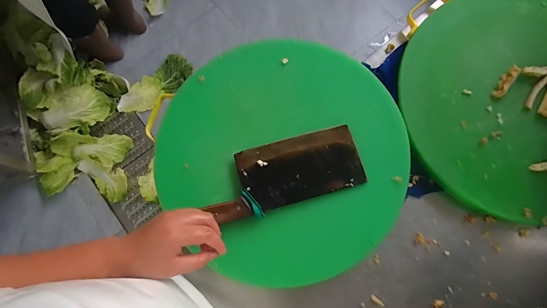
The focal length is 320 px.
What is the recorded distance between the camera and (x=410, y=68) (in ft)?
1.86

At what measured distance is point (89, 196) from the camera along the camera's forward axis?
1.40 metres

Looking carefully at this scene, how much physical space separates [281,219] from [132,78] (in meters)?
1.44

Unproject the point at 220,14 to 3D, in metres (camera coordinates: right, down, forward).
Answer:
(-0.280, -0.737, 1.710)

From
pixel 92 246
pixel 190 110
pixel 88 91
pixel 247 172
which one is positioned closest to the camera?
pixel 92 246

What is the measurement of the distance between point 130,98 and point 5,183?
0.61m

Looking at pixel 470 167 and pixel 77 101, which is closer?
pixel 470 167

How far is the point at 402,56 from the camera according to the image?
575 millimetres

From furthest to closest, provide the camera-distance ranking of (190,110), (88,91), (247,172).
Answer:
(88,91)
(190,110)
(247,172)

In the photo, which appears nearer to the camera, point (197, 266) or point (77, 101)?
point (197, 266)

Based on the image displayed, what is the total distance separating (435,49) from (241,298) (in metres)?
0.54

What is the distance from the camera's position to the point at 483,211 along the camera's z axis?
50.8cm

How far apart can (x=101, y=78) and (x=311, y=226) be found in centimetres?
132.2

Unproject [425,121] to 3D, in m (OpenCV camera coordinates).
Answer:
(0.257, -0.055, 0.544)

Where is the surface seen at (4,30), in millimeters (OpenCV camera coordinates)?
(-1023, -471, 1226)

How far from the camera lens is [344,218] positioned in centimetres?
49.0

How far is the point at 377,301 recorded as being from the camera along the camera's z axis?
1.645 feet

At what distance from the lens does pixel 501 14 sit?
0.56 m

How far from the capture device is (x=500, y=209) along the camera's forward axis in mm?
504

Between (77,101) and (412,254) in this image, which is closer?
(412,254)

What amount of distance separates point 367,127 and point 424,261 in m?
0.23

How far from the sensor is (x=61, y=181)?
136.8cm

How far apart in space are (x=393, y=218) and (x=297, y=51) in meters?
0.33
